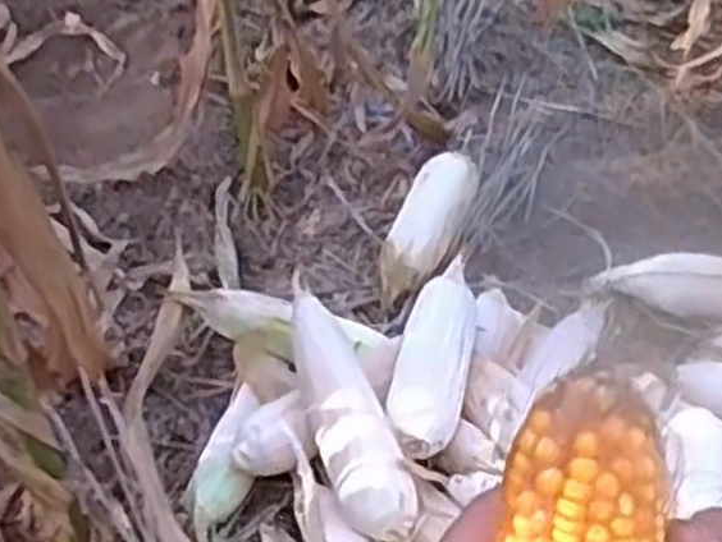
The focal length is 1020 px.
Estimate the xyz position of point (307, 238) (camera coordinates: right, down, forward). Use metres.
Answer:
(-0.063, -0.039, 1.242)

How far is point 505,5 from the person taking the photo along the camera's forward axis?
1625mm

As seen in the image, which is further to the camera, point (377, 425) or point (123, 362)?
point (123, 362)

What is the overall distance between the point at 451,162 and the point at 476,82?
0.938ft

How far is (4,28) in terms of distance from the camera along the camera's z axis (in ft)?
5.261

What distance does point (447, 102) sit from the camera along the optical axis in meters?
1.411

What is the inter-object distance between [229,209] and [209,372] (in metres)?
0.255

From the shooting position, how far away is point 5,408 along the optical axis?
785 mm

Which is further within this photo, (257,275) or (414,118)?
(414,118)

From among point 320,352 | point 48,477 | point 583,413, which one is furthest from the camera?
point 320,352

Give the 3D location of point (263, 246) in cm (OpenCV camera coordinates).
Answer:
(-11.6, -2.9, 123.6)

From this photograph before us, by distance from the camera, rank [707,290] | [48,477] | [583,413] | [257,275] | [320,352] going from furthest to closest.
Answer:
1. [257,275]
2. [707,290]
3. [320,352]
4. [48,477]
5. [583,413]

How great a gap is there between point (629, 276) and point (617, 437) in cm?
83.4

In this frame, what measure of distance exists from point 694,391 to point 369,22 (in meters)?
0.939

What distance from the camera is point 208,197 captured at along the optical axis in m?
1.298

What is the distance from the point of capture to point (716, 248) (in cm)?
118.7

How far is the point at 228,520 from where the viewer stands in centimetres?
91.4

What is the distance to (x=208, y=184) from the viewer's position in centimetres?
131.6

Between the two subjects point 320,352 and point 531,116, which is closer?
point 320,352

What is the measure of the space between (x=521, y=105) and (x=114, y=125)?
1.863 ft

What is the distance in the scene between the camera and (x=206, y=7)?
1.173 metres

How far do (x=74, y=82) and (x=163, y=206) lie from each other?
1.365 feet

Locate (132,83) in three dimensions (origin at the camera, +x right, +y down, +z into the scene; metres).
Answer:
(-0.326, -0.268, 1.508)
